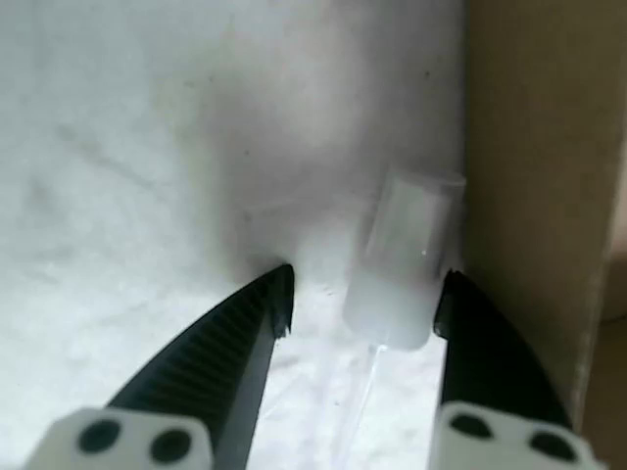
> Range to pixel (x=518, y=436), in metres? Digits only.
0.075
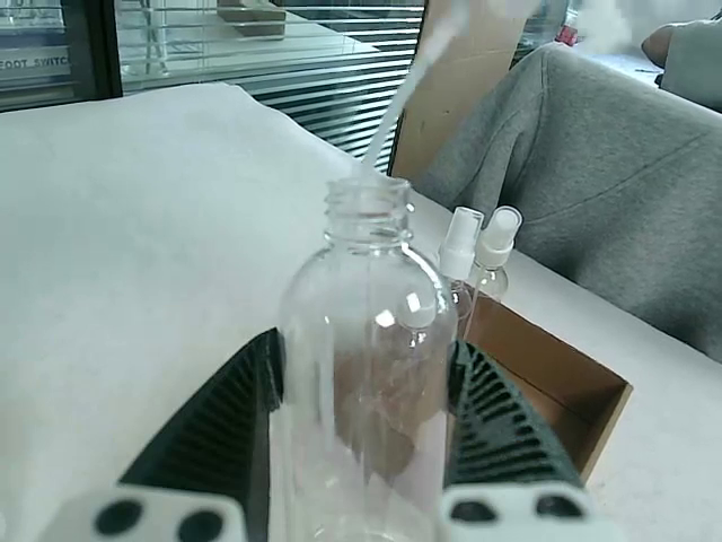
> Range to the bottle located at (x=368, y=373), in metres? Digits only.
0.123
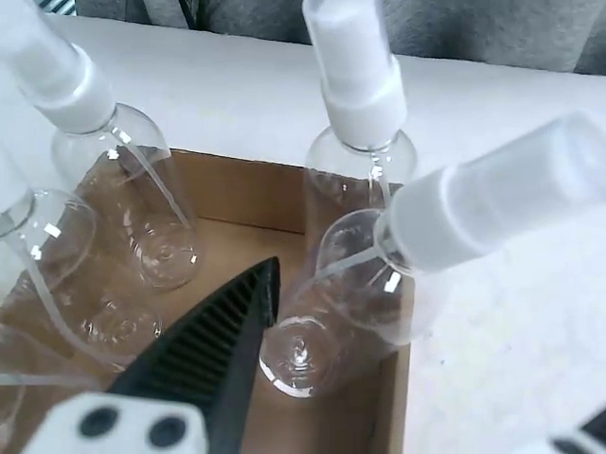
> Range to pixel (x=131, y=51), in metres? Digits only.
0.365
